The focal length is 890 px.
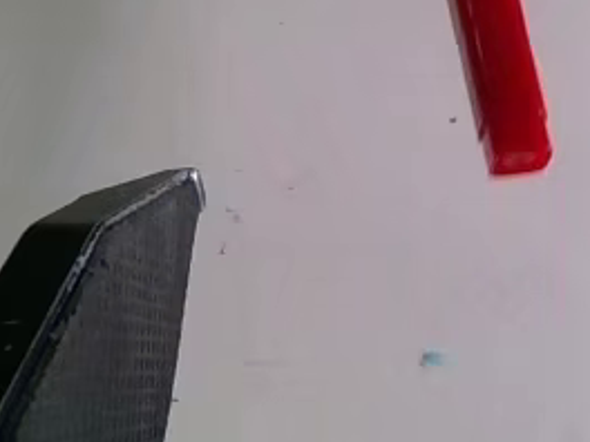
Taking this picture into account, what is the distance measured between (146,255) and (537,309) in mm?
124

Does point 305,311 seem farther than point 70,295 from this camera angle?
Yes

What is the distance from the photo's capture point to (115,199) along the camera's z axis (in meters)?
0.09

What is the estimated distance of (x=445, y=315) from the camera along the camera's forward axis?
0.19 metres

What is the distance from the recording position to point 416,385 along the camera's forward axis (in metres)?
0.18

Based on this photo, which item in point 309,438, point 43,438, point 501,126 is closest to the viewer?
point 43,438

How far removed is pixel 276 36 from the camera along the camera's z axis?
204 mm

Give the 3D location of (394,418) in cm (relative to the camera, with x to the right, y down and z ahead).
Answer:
(2.1, 4.0, 18.2)

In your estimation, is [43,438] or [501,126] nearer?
[43,438]

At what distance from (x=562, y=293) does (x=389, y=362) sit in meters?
0.04

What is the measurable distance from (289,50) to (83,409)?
0.469 feet

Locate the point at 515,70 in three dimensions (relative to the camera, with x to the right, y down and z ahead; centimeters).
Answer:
(2.7, -1.8, 10.5)

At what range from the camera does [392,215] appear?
0.639 feet

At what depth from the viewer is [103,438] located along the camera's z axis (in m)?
0.08

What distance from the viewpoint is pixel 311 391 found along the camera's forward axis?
0.18m

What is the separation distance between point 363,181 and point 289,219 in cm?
1.9

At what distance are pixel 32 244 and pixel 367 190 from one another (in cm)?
12.5

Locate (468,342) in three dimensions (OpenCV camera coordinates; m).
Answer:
(0.037, 0.026, 0.188)

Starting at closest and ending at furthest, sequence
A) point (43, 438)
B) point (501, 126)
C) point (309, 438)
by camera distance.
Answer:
point (43, 438) → point (501, 126) → point (309, 438)

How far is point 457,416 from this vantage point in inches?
7.20

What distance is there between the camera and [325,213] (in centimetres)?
19.4

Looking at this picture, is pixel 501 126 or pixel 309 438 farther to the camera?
pixel 309 438
